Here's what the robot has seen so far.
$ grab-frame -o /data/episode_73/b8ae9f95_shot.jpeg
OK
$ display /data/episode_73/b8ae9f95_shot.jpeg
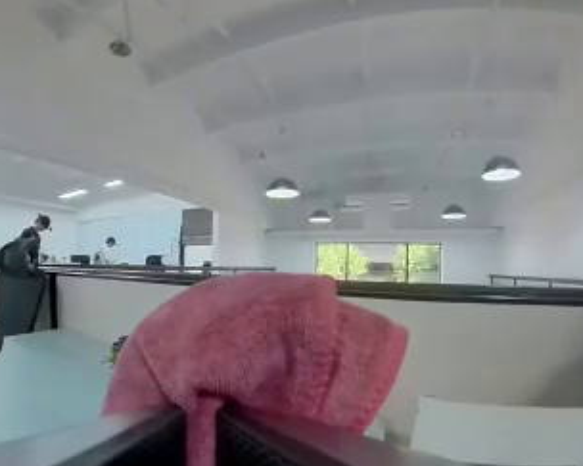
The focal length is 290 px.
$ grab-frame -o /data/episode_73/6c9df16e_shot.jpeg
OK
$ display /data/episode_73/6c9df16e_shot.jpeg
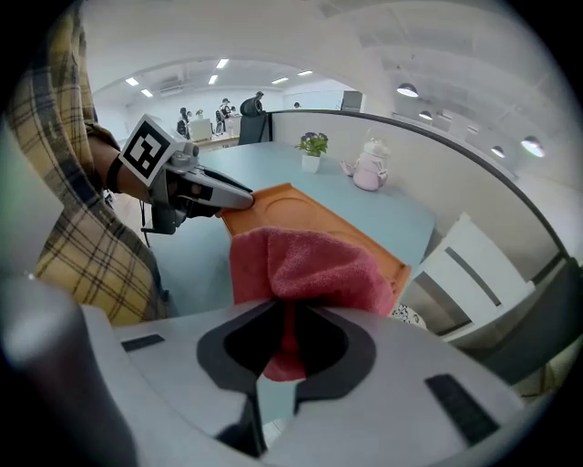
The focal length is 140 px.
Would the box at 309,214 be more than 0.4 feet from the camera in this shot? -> yes
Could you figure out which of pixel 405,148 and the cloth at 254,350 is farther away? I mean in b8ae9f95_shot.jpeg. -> pixel 405,148
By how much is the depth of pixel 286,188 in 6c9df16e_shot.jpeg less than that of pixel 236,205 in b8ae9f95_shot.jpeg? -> 20.0 feet
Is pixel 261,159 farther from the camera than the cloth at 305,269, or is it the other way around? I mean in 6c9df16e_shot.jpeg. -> pixel 261,159
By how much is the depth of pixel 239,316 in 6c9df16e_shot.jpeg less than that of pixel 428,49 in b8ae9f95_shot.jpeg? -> 10.4 feet
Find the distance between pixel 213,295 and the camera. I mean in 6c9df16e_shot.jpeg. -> 0.6 feet
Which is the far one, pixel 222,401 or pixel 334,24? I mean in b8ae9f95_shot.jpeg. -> pixel 334,24
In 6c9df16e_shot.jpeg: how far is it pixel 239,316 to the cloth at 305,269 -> 0.2 feet
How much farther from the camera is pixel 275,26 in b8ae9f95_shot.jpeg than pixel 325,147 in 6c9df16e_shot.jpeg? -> 8.4 feet
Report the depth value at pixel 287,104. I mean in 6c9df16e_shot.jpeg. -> 14.3 feet
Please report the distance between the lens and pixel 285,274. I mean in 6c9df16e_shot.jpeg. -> 0.3 feet
